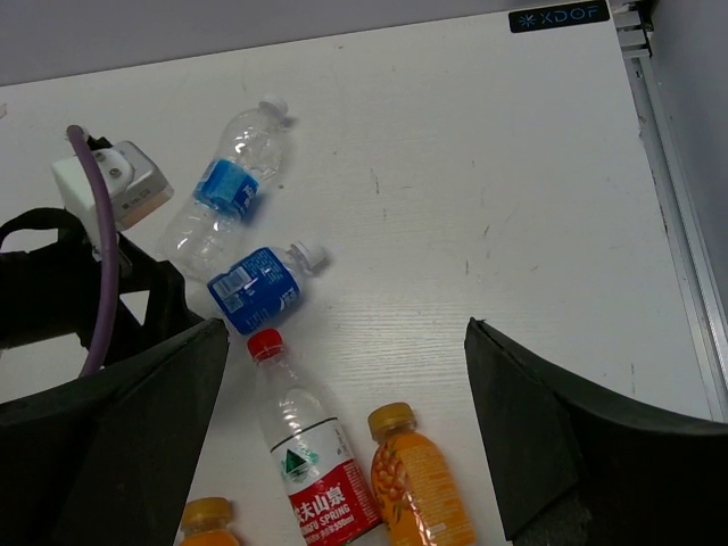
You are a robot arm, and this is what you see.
Query: Does the orange bottle located at (206, 516) sit on the left-hand side of the gripper in this picture? Write 1 for yes and 0 for no.
Result: 1
Query: What's the range from the camera to the orange bottle located at (206, 516)?
Result: Roughly 37.7 centimeters.
